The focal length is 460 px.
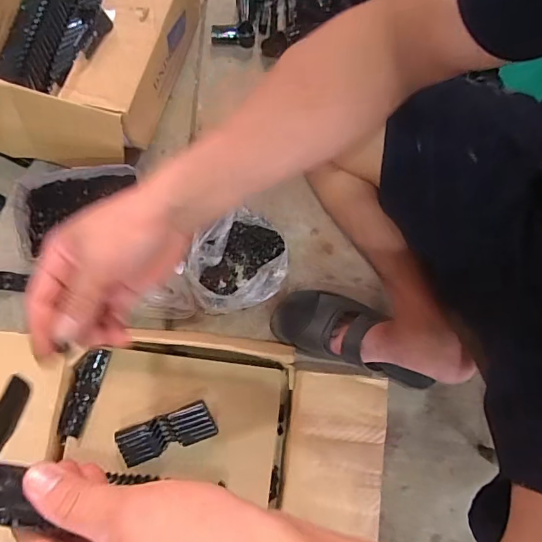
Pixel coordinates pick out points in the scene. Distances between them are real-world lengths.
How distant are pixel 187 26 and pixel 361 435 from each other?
714 mm

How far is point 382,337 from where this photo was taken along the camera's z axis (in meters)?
0.66

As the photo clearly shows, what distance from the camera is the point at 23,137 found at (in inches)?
29.83

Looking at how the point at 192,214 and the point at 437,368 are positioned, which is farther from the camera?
the point at 437,368

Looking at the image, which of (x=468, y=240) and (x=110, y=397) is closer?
(x=468, y=240)

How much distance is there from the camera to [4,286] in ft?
2.51

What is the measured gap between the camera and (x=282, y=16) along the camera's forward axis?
2.798 ft

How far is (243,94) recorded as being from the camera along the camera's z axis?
2.757 ft

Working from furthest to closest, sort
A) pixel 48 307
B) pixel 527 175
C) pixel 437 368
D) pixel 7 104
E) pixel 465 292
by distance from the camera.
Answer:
pixel 7 104 → pixel 437 368 → pixel 465 292 → pixel 527 175 → pixel 48 307

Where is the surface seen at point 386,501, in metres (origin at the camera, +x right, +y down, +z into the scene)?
(0.179, 0.357, 0.716)

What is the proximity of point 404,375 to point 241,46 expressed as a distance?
64.3 centimetres

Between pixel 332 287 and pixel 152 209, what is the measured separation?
19.35 inches

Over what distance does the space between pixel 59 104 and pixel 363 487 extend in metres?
0.70

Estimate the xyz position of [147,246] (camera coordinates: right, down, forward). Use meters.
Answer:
(-0.092, -0.018, 0.344)

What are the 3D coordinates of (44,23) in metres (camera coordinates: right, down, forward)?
(-0.382, -0.417, 0.777)

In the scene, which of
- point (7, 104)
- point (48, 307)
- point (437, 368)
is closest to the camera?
point (48, 307)

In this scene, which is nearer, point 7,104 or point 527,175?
point 527,175

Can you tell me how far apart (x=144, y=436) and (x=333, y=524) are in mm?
276

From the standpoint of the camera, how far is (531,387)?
1.548 feet

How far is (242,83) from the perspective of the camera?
0.85m

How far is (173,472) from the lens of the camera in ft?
2.11

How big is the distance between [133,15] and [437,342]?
688 millimetres

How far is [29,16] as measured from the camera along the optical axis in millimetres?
779
